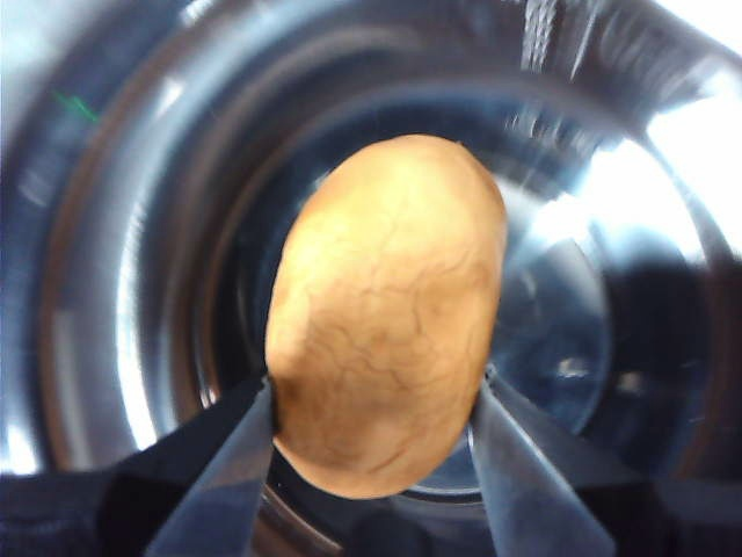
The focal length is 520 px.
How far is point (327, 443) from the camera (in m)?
0.113
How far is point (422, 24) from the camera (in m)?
0.170
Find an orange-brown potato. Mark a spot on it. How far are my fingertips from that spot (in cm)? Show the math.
Where the fingertips would meet: at (379, 377), depth ≈ 13.4 cm
Orange-brown potato: at (387, 315), depth ≈ 10.8 cm
Ahead = object depth - fingertip depth = 10.8 - 13.4 = -2.6 cm
Right of the fingertips ≈ 0.2 cm
Down from the fingertips ≈ -1.8 cm
Total distance = √(ahead² + right² + down²) = √((-2.6)² + 0.2² + (-1.8)²) = 3.2 cm
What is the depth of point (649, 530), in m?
0.061
